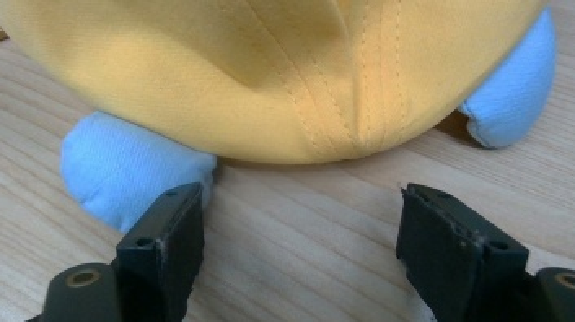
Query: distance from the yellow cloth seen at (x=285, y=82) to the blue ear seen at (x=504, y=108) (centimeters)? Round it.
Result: 7
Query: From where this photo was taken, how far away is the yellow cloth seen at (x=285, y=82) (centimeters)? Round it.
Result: 10
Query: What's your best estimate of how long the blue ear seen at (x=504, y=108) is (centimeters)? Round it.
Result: 4
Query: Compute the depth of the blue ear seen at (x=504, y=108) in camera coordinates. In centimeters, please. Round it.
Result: 11
